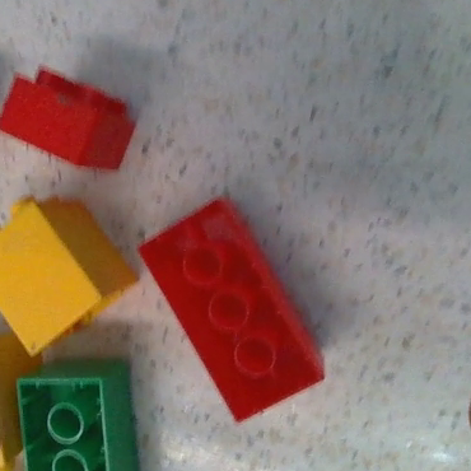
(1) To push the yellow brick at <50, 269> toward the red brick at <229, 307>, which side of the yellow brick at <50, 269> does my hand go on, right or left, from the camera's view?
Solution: Left
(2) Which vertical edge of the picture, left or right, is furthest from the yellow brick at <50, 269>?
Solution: Right
